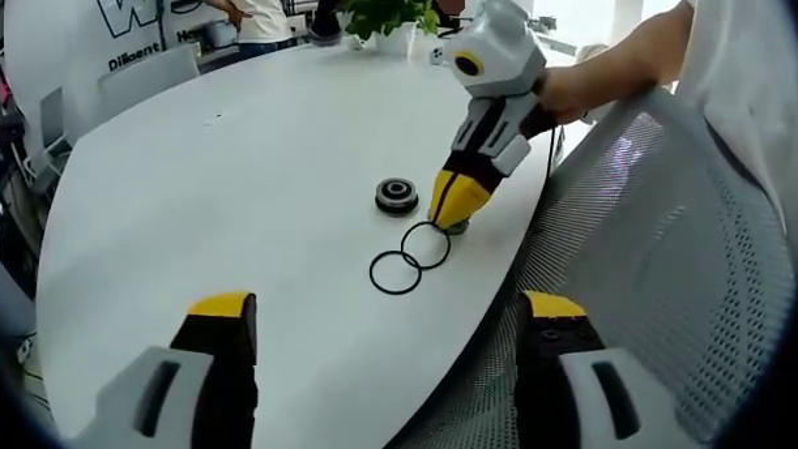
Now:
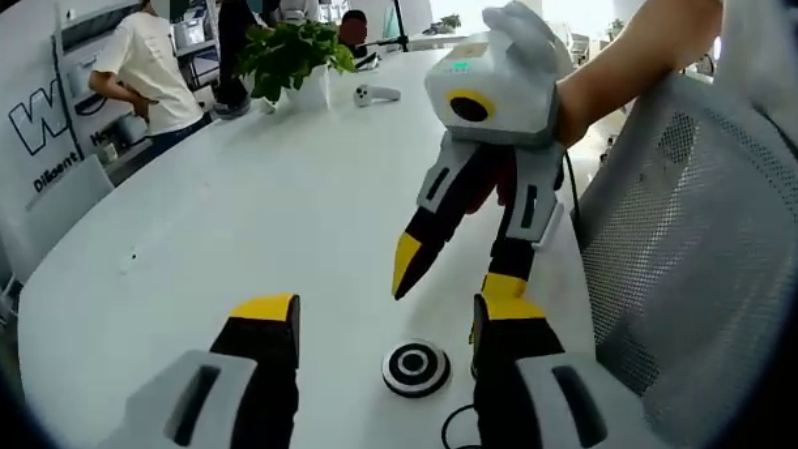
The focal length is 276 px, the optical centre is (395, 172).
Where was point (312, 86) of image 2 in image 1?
[399, 37]
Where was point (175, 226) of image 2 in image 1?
[259, 103]
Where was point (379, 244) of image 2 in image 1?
[407, 142]
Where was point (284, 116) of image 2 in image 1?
[367, 55]
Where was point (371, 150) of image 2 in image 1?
[428, 93]
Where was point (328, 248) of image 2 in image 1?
[373, 135]
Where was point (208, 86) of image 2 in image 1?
[302, 15]
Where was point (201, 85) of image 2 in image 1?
[296, 13]
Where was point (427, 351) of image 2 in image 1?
[407, 190]
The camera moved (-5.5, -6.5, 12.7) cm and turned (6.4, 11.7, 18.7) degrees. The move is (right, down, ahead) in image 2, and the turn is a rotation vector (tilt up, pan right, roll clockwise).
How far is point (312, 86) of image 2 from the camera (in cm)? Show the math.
Same point in image 1: (399, 37)
Lens distortion: too large to triangulate
Depth ≈ 75.9 cm
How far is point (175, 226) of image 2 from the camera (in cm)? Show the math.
Same point in image 1: (259, 103)
Lens distortion: too large to triangulate
Depth ≈ 35.1 cm
